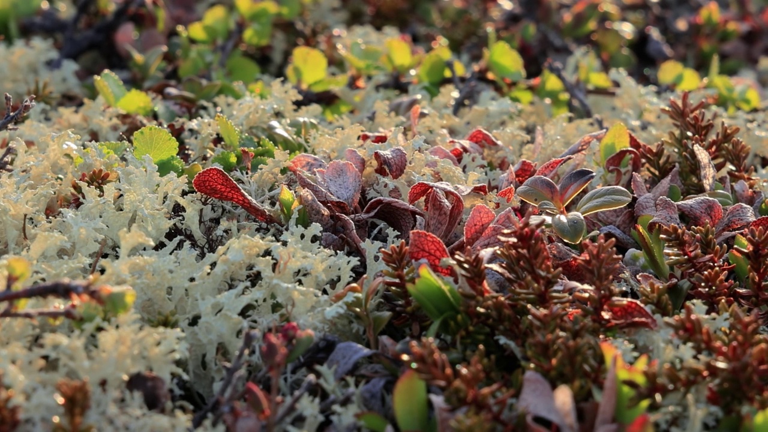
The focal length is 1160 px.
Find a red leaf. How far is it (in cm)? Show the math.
Pixel: (228, 192)
Edges: (197, 173), (277, 222)
Size in pixels = √((277 − 197)² + (222 − 173)²) = 94 px
Real size ≈ 2.7 cm
Distance = focal length × real size ÷ size in pixels = 1160 × 2.7 ÷ 94 = 33.3 cm
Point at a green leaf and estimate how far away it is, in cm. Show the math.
Pixel: (603, 200)
Edges: (576, 207), (630, 194)
Size in pixels = √((630 − 576)² + (207 − 194)²) = 56 px
Real size ≈ 1.6 cm
Distance = focal length × real size ÷ size in pixels = 1160 × 1.6 ÷ 56 = 33.1 cm
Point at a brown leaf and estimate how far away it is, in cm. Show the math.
Pixel: (343, 181)
Edges: (332, 161), (356, 204)
Size in pixels = √((356 − 332)² + (204 − 161)²) = 49 px
Real size ≈ 1.5 cm
Distance = focal length × real size ÷ size in pixels = 1160 × 1.5 ÷ 49 = 35.5 cm
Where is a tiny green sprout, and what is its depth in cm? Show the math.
Pixel: (564, 196)
Edges: (520, 197), (627, 202)
Size in pixels = √((627 − 520)² + (202 − 197)²) = 107 px
Real size ≈ 3.1 cm
Distance = focal length × real size ÷ size in pixels = 1160 × 3.1 ÷ 107 = 33.6 cm
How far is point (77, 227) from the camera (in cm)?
32.0
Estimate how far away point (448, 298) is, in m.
0.300
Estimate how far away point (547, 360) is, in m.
0.280
